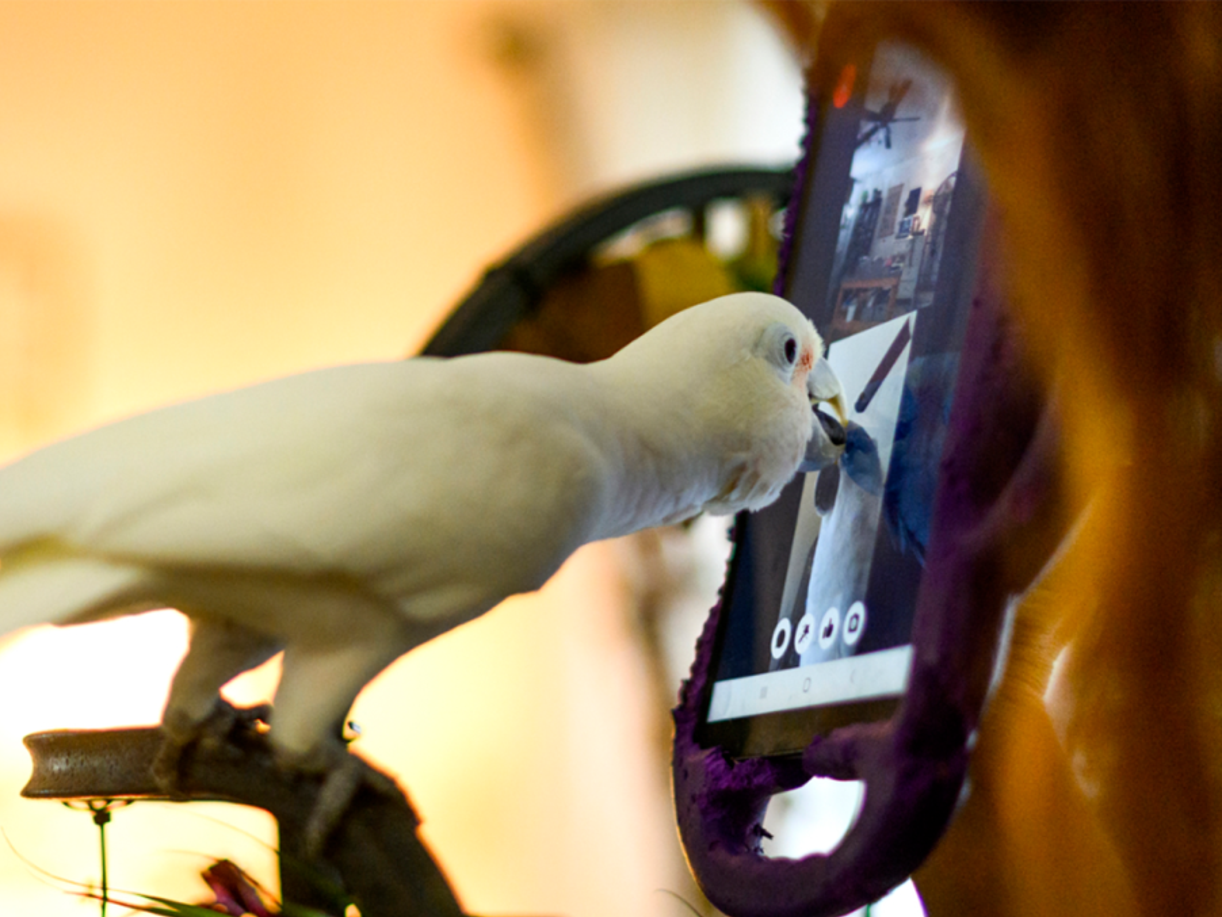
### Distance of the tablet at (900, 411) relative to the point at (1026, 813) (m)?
about 0.107 meters

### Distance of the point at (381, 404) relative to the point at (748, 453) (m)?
about 0.094 meters

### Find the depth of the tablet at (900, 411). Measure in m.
about 0.460 meters

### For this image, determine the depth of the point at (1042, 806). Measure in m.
about 0.435 meters

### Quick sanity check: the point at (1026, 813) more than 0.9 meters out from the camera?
no

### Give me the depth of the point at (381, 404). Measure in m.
about 0.400 meters

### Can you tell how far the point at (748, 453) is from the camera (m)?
about 0.431 meters

